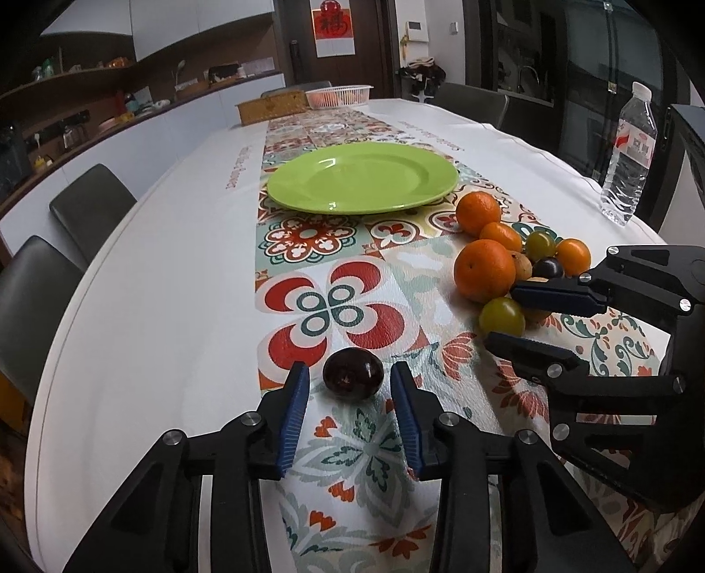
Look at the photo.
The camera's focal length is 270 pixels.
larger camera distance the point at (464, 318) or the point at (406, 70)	the point at (406, 70)
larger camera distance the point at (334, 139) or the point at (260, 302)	the point at (334, 139)
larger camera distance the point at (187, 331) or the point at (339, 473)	the point at (187, 331)
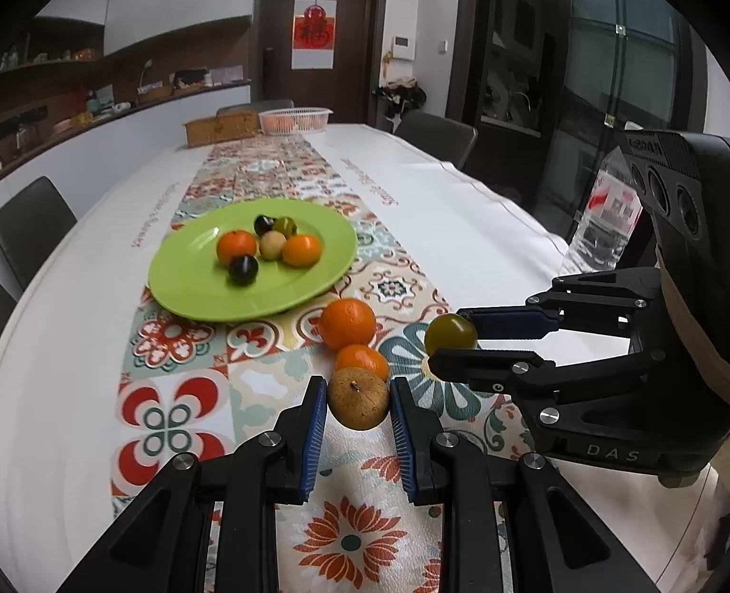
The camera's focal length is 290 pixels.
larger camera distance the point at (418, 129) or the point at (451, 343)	the point at (418, 129)
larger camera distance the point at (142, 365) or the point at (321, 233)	the point at (321, 233)
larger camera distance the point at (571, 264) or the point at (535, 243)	the point at (535, 243)
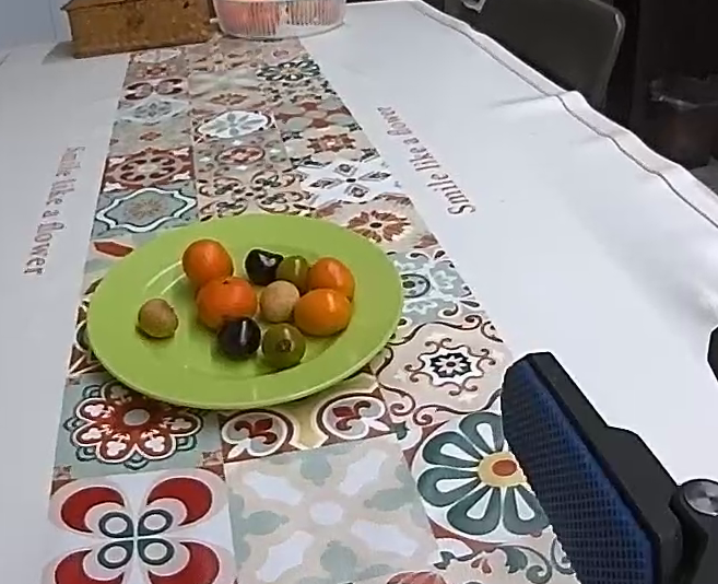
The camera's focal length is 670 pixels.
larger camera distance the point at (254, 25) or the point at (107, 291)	the point at (254, 25)
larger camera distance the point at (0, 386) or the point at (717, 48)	the point at (717, 48)
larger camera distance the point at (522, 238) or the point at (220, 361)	the point at (522, 238)
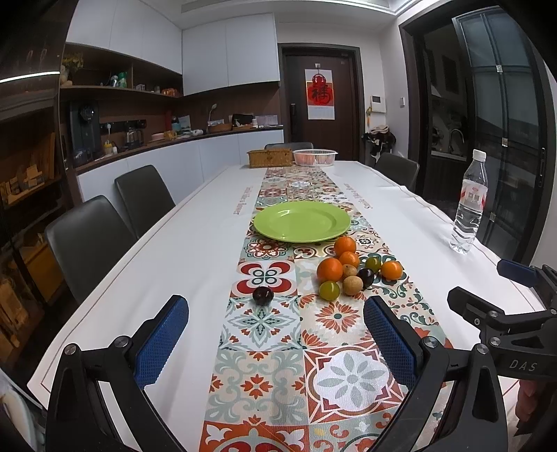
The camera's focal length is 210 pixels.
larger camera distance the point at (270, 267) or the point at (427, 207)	the point at (427, 207)
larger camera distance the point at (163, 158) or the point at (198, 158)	the point at (198, 158)
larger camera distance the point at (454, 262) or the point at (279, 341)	the point at (454, 262)
